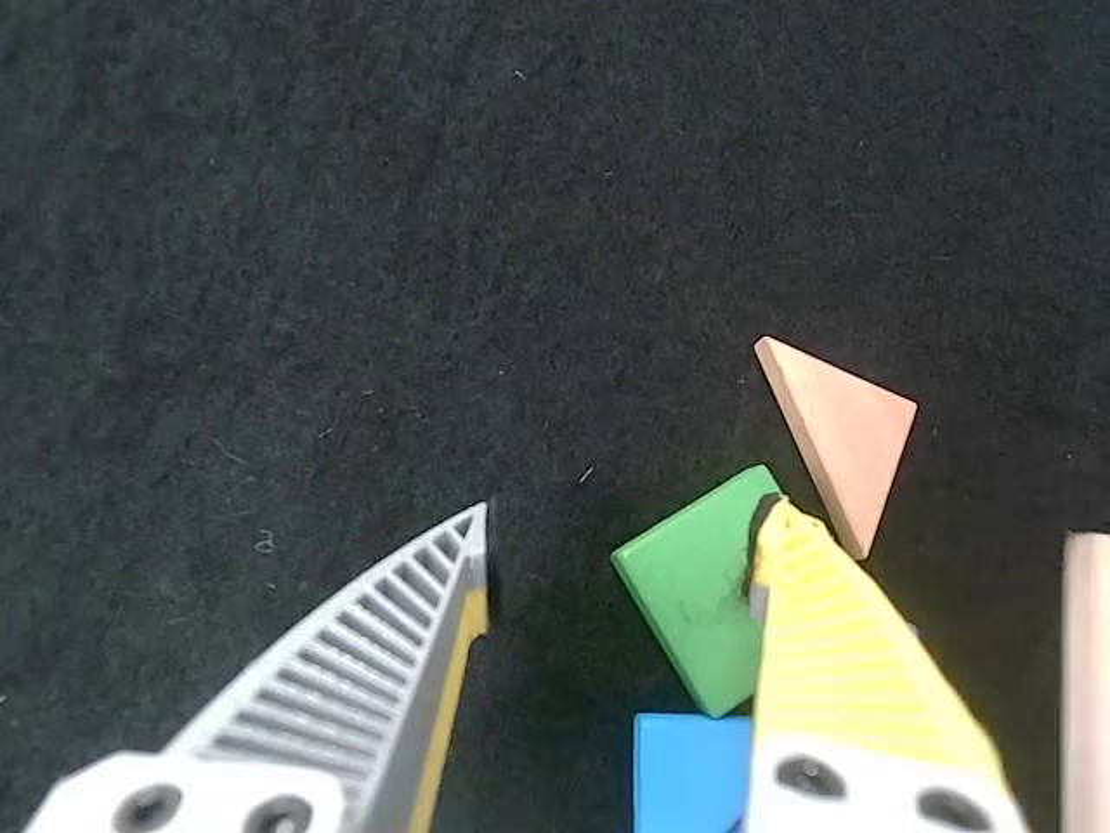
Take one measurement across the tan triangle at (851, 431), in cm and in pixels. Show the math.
Actual span ≈ 2.7 cm
Edge pixels: (802, 454), (914, 403)
Span in the image = √((914 - 802)² + (454 - 403)²) = 123 px
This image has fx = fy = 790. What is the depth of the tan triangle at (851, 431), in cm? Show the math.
Depth = focal length × actual span / span in the image = 790 × 2.7 / 123 = 17.3 cm
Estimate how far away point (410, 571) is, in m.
0.11
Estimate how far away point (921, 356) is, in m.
0.17
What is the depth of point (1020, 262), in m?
0.18
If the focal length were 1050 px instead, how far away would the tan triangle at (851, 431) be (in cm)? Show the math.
Depth = focal length × actual span / span in the image = 1050 × 2.7 / 123 = 23.0 cm
